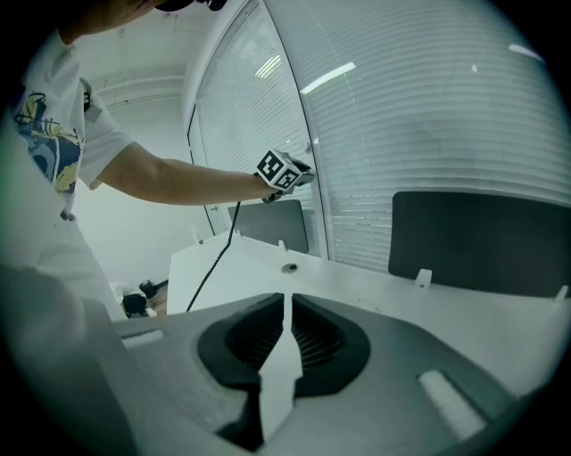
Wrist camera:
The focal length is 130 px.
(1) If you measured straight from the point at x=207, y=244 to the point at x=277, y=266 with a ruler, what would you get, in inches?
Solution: 30.6in
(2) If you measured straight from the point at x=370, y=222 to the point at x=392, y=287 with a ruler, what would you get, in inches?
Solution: 7.6in
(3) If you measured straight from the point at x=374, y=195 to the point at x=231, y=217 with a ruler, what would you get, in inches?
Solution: 39.8in
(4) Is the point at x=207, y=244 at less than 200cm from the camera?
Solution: yes
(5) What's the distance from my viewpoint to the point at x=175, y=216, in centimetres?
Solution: 185.9cm
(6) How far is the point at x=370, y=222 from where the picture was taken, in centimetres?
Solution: 35.0cm
